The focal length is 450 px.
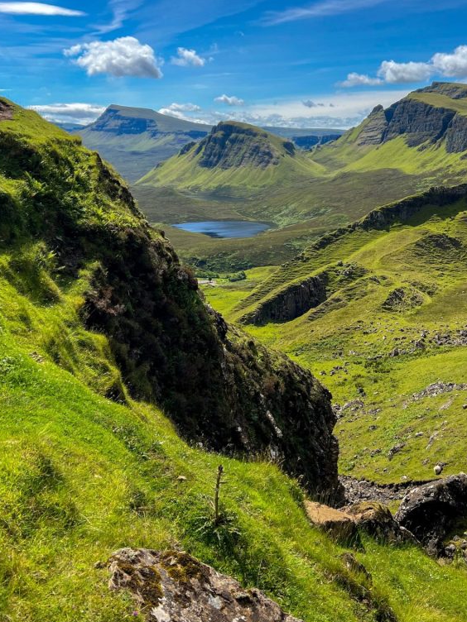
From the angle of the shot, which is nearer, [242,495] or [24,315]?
[242,495]

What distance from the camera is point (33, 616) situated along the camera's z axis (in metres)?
7.91

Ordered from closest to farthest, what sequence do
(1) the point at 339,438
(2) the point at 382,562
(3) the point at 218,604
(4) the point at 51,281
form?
1. (3) the point at 218,604
2. (2) the point at 382,562
3. (4) the point at 51,281
4. (1) the point at 339,438

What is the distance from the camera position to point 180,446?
1718 centimetres

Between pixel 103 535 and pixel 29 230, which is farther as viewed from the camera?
pixel 29 230

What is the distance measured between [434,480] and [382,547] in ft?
114

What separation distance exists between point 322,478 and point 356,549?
68.1 feet

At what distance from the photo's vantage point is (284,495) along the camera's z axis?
51.1 feet

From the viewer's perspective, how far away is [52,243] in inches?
1063

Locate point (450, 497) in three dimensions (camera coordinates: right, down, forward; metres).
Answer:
(15.69, 13.43, 32.61)

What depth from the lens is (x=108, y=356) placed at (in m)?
23.2

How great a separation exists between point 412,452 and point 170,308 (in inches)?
1650

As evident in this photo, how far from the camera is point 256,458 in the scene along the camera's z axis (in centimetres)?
2021

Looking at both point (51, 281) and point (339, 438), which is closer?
point (51, 281)

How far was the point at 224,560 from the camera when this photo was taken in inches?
446

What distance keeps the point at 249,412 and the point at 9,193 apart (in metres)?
21.2

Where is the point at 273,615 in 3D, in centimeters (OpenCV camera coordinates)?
(88, 645, 1000)

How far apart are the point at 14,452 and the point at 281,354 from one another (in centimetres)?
3648

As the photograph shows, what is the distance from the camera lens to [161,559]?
33.0 feet

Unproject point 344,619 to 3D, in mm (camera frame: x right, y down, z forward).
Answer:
(2706, 7391, 11232)

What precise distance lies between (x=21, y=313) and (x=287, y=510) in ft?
45.2

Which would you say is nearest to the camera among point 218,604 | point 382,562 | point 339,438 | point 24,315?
point 218,604

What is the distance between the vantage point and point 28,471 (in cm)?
1066
